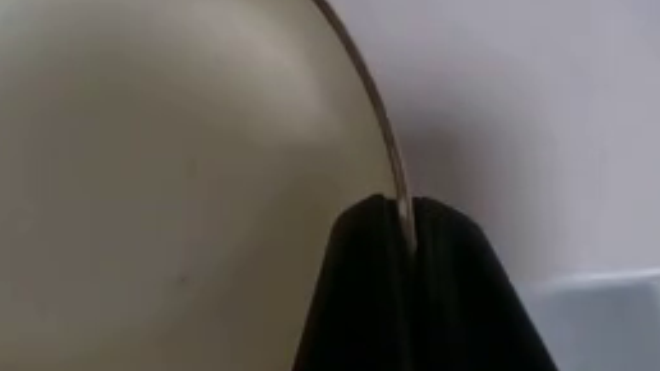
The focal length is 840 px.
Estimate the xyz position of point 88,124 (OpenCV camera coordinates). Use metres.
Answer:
(-0.050, -0.013, 0.177)

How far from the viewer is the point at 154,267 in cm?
17.4

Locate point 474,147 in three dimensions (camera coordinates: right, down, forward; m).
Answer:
(0.030, -0.008, 0.173)

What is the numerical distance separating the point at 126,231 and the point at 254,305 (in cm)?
3.2

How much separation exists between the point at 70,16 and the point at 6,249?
0.167 feet

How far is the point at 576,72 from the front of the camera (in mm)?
172

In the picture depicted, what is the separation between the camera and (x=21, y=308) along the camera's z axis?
0.583 ft

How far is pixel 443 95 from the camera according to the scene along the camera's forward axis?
0.176 m

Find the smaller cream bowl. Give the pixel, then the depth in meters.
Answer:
(14, 252), 0.179 meters

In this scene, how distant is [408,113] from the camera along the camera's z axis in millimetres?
177

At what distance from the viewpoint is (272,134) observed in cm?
16.7

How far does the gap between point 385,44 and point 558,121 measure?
0.040m

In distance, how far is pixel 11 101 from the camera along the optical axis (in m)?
0.179

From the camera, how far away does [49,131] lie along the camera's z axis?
0.178 meters

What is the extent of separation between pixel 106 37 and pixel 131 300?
0.179 ft
